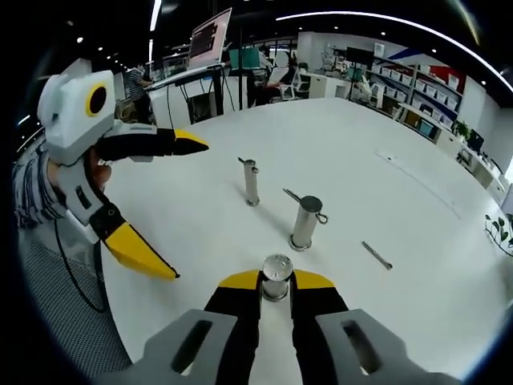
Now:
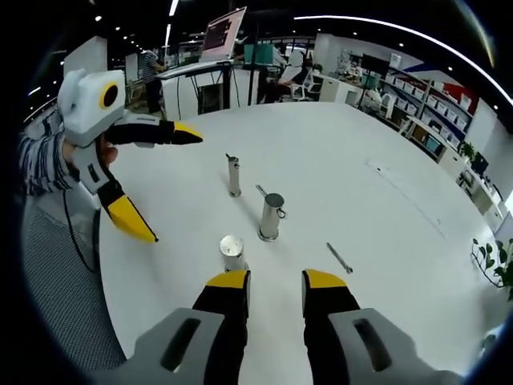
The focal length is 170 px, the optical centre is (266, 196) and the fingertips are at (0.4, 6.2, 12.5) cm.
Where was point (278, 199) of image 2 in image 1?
[315, 202]
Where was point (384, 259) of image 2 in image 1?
[416, 249]
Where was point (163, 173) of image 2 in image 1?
[166, 189]
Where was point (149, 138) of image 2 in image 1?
[147, 150]
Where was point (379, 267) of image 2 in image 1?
[414, 257]
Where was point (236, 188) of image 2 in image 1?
[254, 195]
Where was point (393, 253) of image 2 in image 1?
[423, 241]
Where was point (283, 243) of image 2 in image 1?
[317, 250]
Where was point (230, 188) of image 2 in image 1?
[247, 196]
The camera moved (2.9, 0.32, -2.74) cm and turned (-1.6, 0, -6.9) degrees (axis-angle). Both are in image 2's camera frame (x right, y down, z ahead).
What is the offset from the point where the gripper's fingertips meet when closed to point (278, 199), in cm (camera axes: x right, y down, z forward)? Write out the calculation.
Match in image 1: (315, 202)
Lens distortion: small
Without the rotation = (315, 202) rotated by (1.6, 0, 6.9) degrees = (314, 203)
Parallax in x = 314 - 278 = 36 px
Pixels from centre = 314 - 266 = 48 px
Depth = (focal length * move right - pixels from centre * move ahead) / parallax = (170 * 2.9 - 48 * (-2.74)) / 36 = (493 - (-131.52)) / 36 = 624.52 / 36 = 17.3 cm
Right of the camera = (x - centre x) * depth / focal length = (278 - 266) * 17.3 / 170 = 1.2 cm
Down from the camera = (y - centre y) * depth / focal length = (199 - 196) * 17.3 / 170 = 0.3 cm
Offset = (right, down, depth) - fingertips = (1.2, 0.3, 17.3) - (0.4, 6.2, 12.5) = (0.8, -5.9, 4.8) cm
If I closed now, would that point be between the fingertips? no
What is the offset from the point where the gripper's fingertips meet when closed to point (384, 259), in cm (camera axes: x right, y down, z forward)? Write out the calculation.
Match in image 1: (416, 249)
Lens distortion: too large to triangulate
Depth ≈ 19.2 cm
Right of the camera ≈ 17.3 cm
Down from the camera ≈ 9.3 cm
Offset = (right, down, depth) - fingertips = (17.3, 9.3, 19.2) - (0.4, 6.2, 12.5) = (16.9, 3.1, 6.7) cm
If I closed now, would that point be between the fingertips? no
